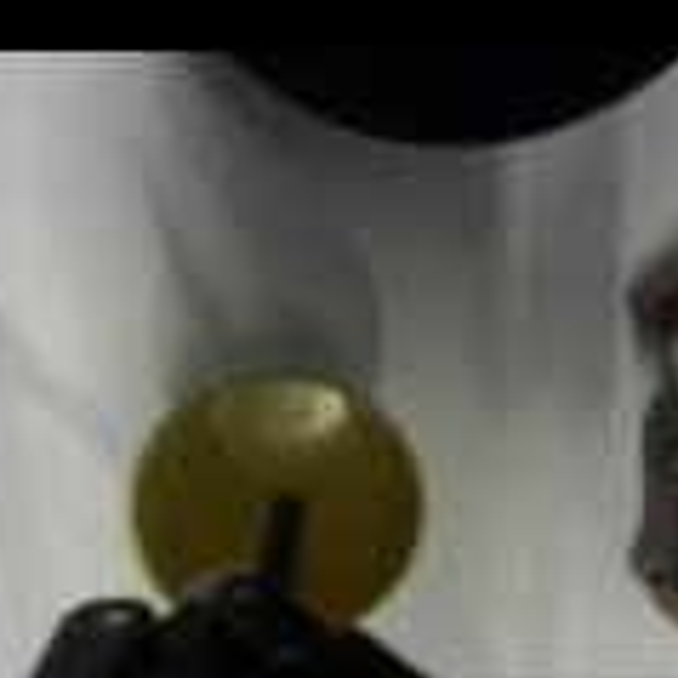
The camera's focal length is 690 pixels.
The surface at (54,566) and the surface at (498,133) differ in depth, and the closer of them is the surface at (498,133).
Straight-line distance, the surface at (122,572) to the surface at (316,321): 128 millimeters.
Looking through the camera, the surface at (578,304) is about 253 millimeters away.
